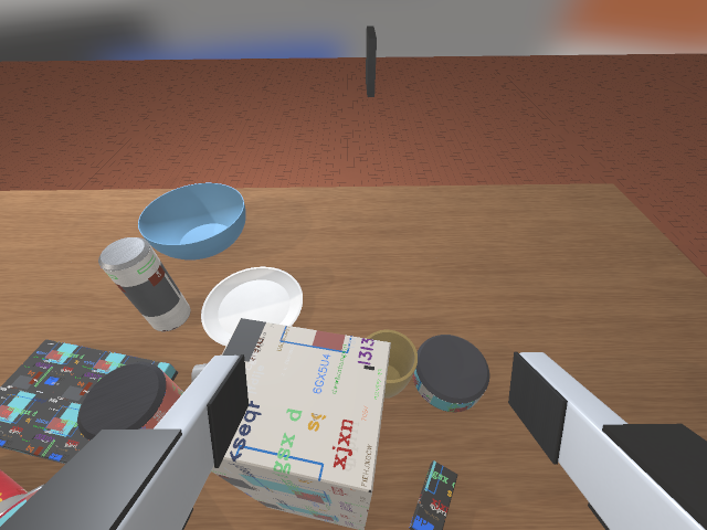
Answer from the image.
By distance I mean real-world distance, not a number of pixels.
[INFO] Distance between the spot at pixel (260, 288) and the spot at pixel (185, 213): 23.0 centimeters
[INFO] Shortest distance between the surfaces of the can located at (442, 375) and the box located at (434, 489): 5.7 centimeters
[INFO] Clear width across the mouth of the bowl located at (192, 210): 16.0 centimeters
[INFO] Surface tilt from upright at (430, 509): 90 degrees
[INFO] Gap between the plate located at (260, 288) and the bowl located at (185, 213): 4.5 centimeters
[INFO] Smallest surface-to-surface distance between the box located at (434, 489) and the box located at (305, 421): 4.1 centimeters
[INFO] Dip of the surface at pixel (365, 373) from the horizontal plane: 0 degrees
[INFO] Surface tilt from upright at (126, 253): 90 degrees
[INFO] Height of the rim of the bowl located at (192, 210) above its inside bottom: 6.4 centimeters
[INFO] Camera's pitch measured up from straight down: 43 degrees
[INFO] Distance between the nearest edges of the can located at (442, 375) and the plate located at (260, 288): 16.7 centimeters
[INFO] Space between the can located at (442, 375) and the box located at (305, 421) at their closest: 7.5 centimeters
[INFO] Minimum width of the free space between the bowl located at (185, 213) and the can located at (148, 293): 5.2 centimeters
